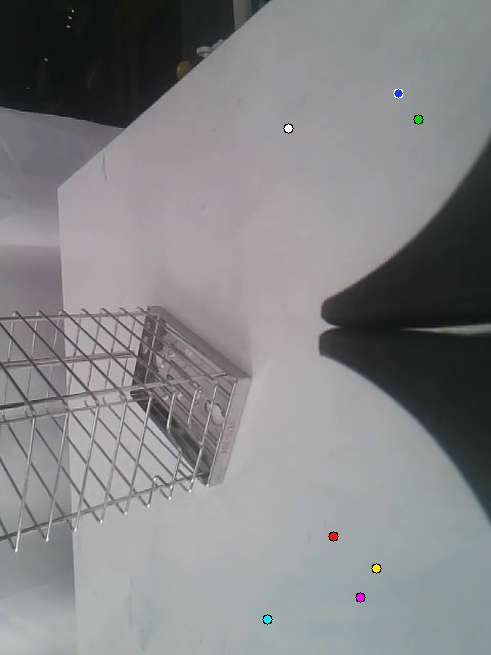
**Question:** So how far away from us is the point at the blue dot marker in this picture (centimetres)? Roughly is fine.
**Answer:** 28 centimetres.

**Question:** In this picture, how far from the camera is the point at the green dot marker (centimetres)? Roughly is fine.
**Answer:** 27 centimetres.

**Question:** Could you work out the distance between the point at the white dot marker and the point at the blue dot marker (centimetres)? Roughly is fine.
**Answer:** 9 centimetres.

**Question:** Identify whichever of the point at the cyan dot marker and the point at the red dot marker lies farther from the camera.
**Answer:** The point at the cyan dot marker.

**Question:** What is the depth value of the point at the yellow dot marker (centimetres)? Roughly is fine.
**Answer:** 31 centimetres.

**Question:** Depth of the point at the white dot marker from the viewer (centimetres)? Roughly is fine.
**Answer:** 35 centimetres.

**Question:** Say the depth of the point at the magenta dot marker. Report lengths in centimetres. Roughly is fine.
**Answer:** 32 centimetres.

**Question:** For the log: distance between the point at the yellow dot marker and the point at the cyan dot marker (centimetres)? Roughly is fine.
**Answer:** 13 centimetres.

